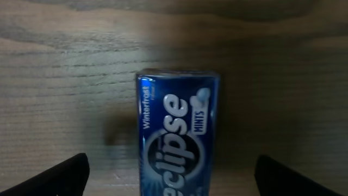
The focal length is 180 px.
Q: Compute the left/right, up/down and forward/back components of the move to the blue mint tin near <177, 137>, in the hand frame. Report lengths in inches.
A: 0.1 inches to the right, 0.8 inches up, 0.3 inches back
